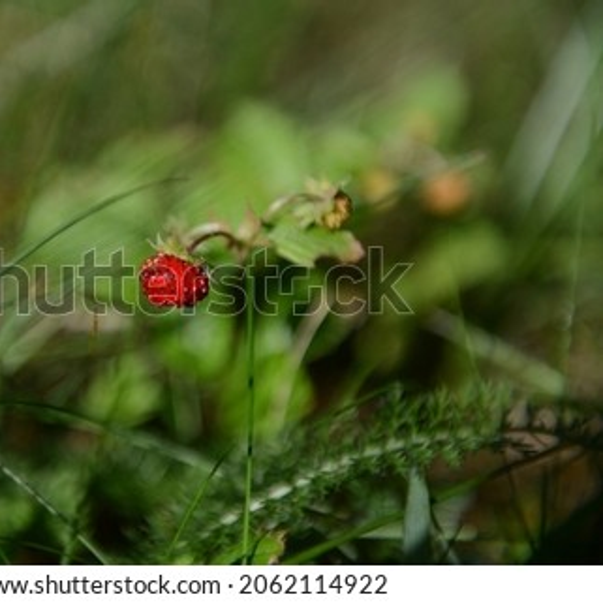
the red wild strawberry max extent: 1 cm.
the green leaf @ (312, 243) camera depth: 33 cm.
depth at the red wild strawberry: 31 cm.
